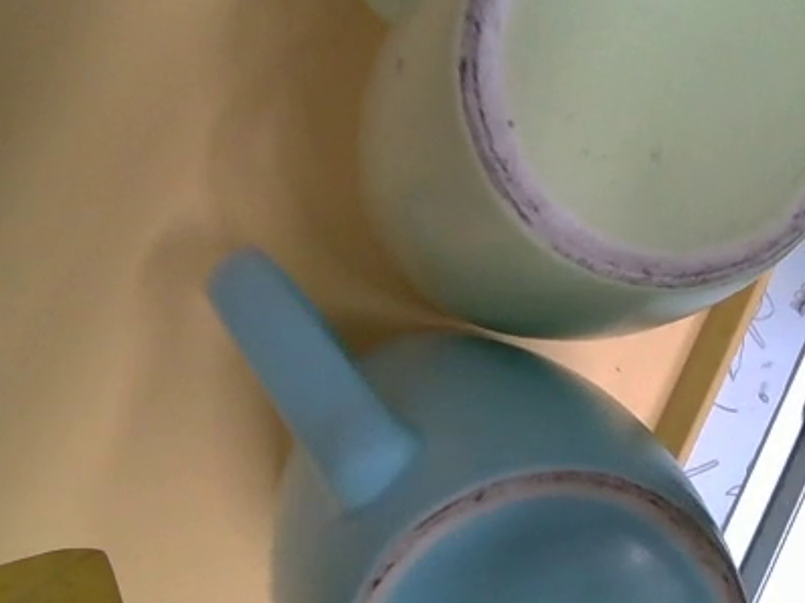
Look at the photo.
1. If the picture were mirrored vertically, on which side of the mug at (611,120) would the handle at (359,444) show up, right or left?
Left.
2. Where should a highlight box go to cover the mug, right or left?
Right.
